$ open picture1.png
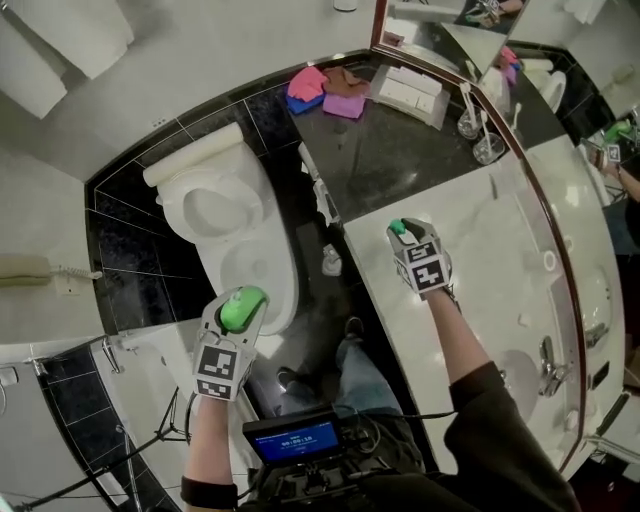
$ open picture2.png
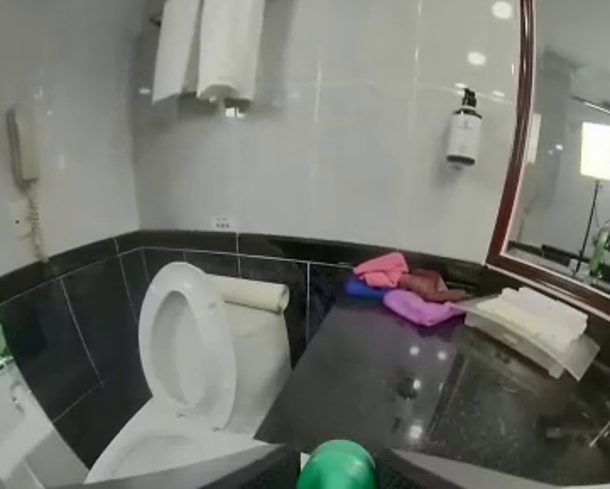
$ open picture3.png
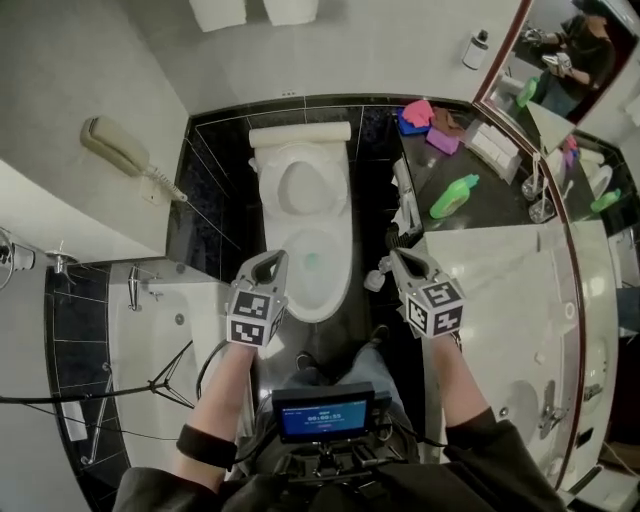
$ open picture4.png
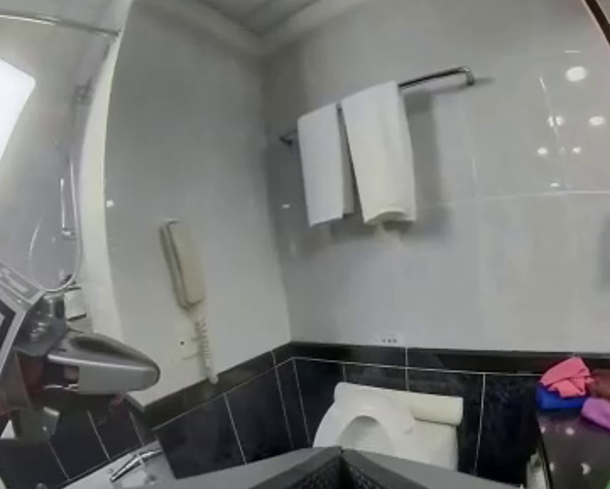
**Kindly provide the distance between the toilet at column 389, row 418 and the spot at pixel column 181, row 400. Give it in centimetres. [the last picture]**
54.3 cm

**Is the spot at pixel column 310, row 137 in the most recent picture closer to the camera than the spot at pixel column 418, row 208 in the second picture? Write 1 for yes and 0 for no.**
0

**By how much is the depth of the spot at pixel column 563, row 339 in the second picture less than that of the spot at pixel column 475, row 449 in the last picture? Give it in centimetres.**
22.4 cm

